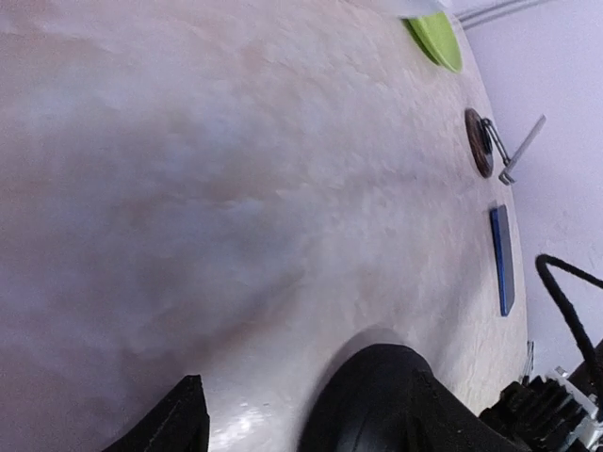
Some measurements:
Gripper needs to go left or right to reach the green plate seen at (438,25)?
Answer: To reach the green plate seen at (438,25), the hand has to go right.
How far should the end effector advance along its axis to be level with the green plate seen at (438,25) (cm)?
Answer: The approach-axis offset between the TCP and the green plate seen at (438,25) is 33.9 cm.
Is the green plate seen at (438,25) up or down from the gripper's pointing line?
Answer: In the gripper's frame, pointing straight at the green plate seen at (438,25) requires the gripper to move up.
